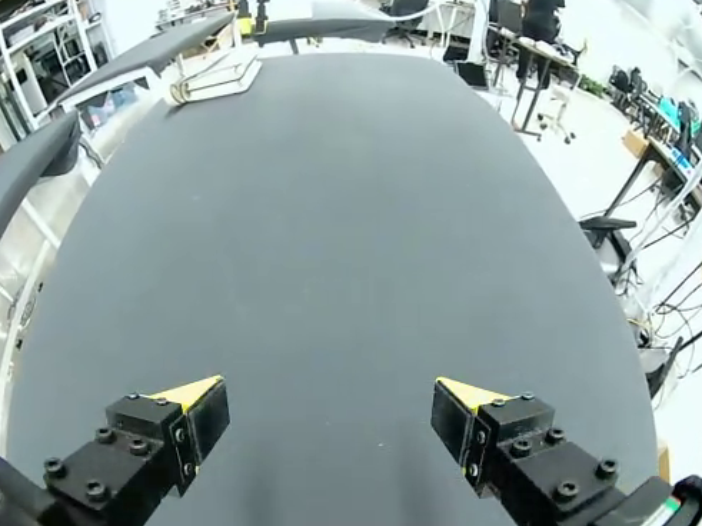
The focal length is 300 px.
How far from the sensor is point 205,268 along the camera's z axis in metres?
0.258

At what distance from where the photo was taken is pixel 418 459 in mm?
173

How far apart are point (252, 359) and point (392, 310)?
0.117 metres

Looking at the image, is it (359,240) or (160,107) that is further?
(160,107)

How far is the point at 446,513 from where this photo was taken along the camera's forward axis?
148 millimetres

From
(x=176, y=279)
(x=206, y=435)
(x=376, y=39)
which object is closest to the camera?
(x=206, y=435)

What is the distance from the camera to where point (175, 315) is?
0.228 metres

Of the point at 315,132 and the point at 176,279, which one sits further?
the point at 315,132

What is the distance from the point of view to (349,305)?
243 mm

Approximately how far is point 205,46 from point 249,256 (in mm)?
5153

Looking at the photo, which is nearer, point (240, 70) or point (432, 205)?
point (432, 205)

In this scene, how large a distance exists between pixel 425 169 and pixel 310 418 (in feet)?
0.988

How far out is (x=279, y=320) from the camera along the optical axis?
0.232m

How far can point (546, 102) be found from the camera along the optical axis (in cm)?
237.3

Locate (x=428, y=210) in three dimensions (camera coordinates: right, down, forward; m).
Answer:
(0.082, -0.055, 0.310)

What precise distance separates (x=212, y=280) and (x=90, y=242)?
0.679 ft

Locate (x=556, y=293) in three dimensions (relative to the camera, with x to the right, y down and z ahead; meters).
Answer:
(0.211, 0.028, 0.256)

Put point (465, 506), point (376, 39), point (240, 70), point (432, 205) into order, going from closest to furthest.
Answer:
point (465, 506)
point (432, 205)
point (240, 70)
point (376, 39)

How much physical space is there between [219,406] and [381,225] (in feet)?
0.762

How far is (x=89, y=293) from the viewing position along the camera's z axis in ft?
0.766

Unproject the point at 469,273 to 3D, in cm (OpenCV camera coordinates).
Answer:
(11.0, 0.9, 26.6)

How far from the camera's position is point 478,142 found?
407 millimetres

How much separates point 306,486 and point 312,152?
0.357 meters
